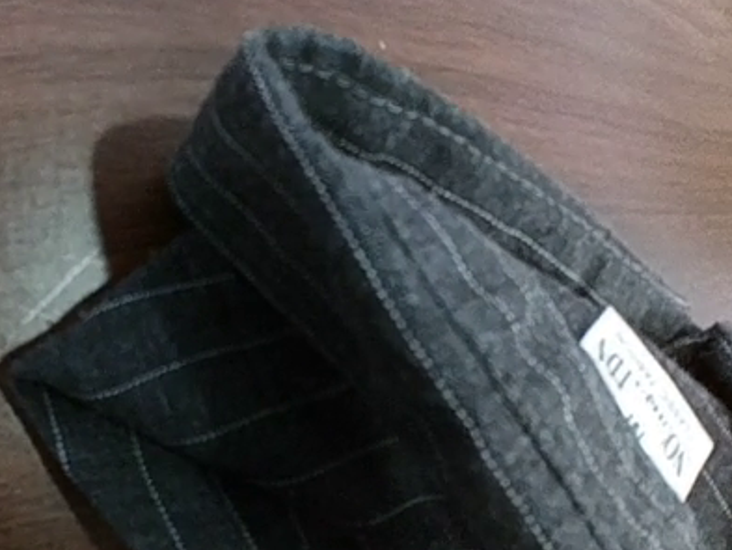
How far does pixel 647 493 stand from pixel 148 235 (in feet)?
0.290

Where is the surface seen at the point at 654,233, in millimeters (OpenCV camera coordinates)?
(105, -17, 212)

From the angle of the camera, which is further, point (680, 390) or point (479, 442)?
point (680, 390)

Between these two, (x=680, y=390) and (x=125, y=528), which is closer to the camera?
(x=125, y=528)

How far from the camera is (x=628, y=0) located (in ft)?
0.735

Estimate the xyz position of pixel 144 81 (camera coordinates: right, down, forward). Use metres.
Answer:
(-0.038, -0.035, 0.104)

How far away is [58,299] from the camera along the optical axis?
0.300 ft

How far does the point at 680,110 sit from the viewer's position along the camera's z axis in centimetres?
24.2

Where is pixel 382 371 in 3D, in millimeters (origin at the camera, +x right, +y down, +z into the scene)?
(2, 11, 72)

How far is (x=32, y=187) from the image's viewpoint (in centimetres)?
9.0

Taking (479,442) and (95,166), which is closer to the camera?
(479,442)

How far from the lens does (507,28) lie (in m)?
0.169

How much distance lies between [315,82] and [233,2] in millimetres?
48

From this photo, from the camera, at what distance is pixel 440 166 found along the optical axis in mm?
94

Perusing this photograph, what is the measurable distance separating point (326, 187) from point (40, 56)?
60mm

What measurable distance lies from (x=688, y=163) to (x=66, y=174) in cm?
23.7

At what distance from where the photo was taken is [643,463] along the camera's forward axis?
83 millimetres

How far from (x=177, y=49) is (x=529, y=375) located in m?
0.084

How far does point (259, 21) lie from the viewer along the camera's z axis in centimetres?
12.0

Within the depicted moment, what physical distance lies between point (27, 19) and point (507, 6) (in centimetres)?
13.1

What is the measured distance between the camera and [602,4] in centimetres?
20.8
